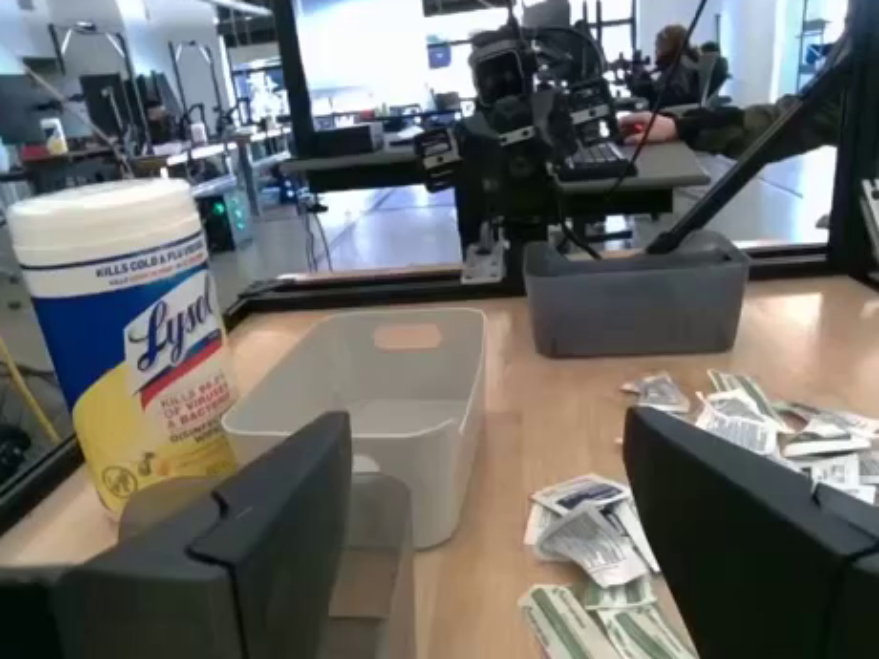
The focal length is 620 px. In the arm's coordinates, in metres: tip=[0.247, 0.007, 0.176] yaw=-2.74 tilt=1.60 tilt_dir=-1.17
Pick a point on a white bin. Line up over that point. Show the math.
White bin: pixel (385, 363)
Spot straight below the gripper: below the picture
Offset right in the picture ≈ -0.059 m
Offset up in the picture ≈ 0.379 m
Picture right, in the arm's axes = (cos(yaw), sin(yaw)) = (cos(-2.74), sin(-2.74)) = (-0.920, -0.391)
Picture up, in the arm's axes = (-sin(yaw), cos(yaw)) = (0.391, -0.920)
Move = offset right × picture right + offset up × picture up = -0.059 × (-0.920, -0.391) + 0.379 × (0.391, -0.920) = (0.202, -0.326) m
New position = tip + move = (0.247, 0.007) + (0.202, -0.326) = (0.449, -0.319) m
Length of the move = √(0.202² + (-0.326)²) = 0.384 m
Lined up already (within 0.02 m)? 0.384 ≥ 0.02, so no
